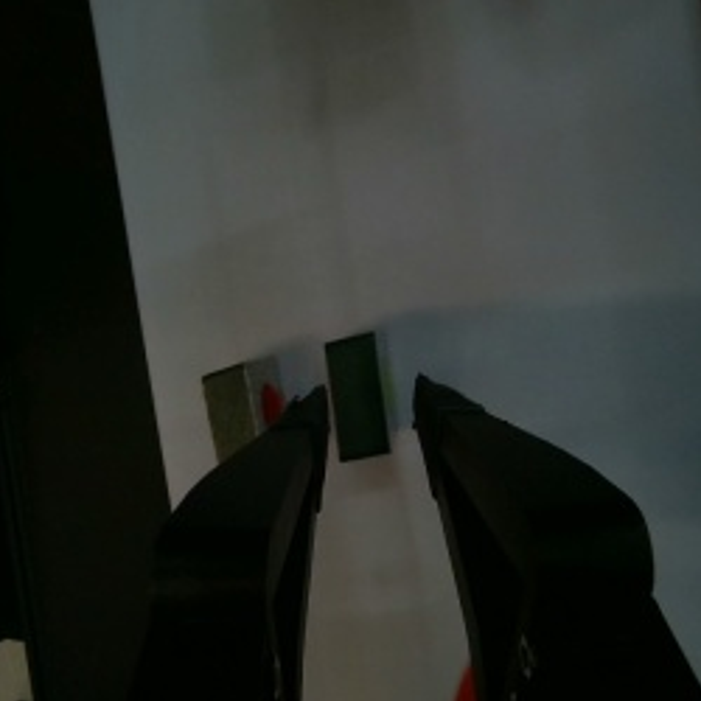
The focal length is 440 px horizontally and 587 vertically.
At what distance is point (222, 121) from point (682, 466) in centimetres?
24.2

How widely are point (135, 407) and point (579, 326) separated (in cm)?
22.3

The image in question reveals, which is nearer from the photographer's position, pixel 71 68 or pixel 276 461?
pixel 276 461

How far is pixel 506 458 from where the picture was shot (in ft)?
0.297

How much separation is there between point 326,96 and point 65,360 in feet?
0.594

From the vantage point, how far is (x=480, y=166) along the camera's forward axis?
0.197 m

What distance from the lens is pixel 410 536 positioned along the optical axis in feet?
0.681

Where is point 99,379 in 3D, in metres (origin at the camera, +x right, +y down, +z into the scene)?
(-0.139, 0.012, 0.241)

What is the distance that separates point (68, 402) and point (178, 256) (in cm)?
9.3

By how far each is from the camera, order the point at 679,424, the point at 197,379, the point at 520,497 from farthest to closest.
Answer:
the point at 197,379
the point at 679,424
the point at 520,497

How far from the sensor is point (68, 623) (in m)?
0.251

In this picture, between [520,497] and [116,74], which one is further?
[116,74]

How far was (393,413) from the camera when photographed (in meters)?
0.208

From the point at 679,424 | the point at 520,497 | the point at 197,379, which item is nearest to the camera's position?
the point at 520,497

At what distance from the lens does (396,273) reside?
8.12 inches

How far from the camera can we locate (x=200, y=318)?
0.744ft

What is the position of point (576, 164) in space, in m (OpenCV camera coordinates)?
(0.098, -0.061, 0.189)

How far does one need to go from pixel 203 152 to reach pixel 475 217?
13.8 cm

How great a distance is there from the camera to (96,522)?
24.5cm

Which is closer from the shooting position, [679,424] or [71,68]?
[679,424]

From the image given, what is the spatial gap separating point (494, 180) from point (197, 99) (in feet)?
0.497

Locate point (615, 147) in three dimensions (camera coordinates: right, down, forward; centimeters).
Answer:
(11.3, -6.5, 18.6)

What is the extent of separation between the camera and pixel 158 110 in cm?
22.9
